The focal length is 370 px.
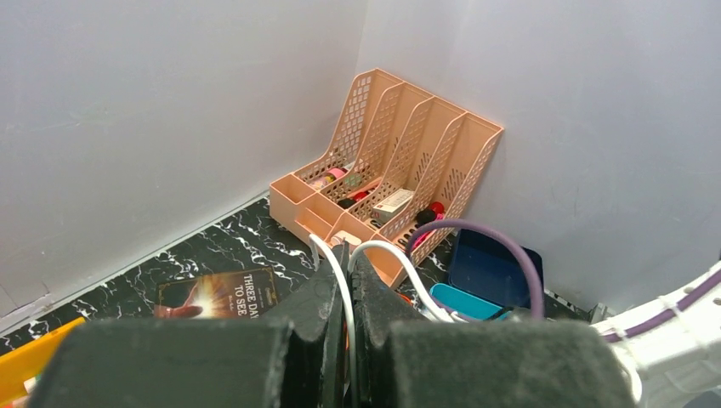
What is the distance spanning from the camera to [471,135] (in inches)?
30.53

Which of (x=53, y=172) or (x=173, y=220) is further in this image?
(x=173, y=220)

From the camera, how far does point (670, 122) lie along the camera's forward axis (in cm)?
56.8

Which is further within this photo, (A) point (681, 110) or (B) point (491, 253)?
(B) point (491, 253)

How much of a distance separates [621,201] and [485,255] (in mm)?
287

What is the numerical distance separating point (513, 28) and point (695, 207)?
0.43m

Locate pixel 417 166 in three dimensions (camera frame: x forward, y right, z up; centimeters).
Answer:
(90.0, 15.4, 10.1)

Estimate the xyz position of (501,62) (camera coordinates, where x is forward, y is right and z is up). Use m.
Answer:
(0.688, 0.278, 0.273)

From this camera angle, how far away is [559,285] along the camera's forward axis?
81.9 cm

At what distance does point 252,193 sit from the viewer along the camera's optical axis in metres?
0.87

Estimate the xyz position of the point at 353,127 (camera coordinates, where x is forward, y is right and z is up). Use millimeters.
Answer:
(890, -1, 192)

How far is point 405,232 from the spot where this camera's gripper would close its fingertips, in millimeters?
716

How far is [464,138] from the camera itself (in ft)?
2.59

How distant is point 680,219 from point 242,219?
824mm

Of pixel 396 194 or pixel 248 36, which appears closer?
pixel 248 36

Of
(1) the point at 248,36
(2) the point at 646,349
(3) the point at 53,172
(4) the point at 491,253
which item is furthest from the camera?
(4) the point at 491,253

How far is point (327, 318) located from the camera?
79mm

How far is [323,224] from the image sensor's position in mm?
762

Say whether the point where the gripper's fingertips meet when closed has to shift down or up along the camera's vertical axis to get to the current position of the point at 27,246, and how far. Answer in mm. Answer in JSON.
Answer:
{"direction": "down", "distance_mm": 42}

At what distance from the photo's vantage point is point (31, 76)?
451 millimetres

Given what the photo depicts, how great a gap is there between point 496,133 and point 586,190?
200 millimetres

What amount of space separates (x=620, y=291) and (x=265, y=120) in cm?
81.7

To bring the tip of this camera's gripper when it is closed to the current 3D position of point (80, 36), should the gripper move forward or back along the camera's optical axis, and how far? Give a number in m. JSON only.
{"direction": "forward", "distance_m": 0.319}

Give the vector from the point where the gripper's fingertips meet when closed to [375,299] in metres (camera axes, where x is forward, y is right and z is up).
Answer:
(-0.061, 0.008, -0.004)

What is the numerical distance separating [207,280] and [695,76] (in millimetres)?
842

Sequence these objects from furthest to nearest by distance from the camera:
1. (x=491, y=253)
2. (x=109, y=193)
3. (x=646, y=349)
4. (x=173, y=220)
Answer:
(x=491, y=253) > (x=173, y=220) > (x=109, y=193) > (x=646, y=349)

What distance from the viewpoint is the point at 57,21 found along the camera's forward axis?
17.43 inches
